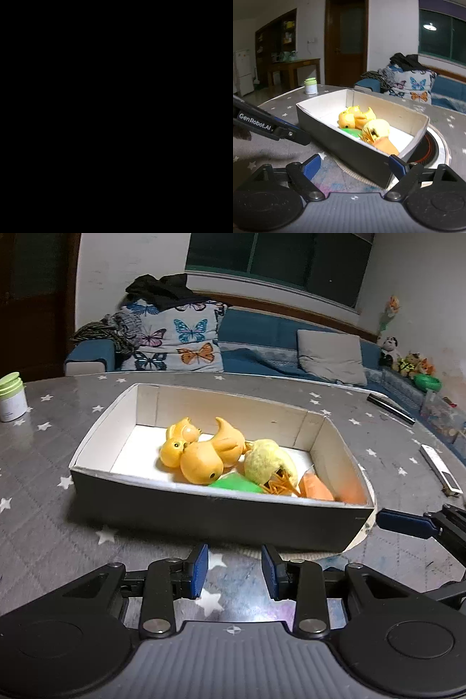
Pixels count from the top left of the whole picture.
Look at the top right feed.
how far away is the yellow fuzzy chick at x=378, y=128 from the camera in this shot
Approx. 26.0cm
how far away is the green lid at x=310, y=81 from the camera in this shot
Approx. 61.1cm
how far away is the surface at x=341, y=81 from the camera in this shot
Approx. 263.2cm
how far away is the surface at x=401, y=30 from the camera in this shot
Approx. 158.1cm
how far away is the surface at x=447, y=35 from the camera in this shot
Approx. 165.2cm
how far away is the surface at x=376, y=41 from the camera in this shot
Approx. 183.8cm
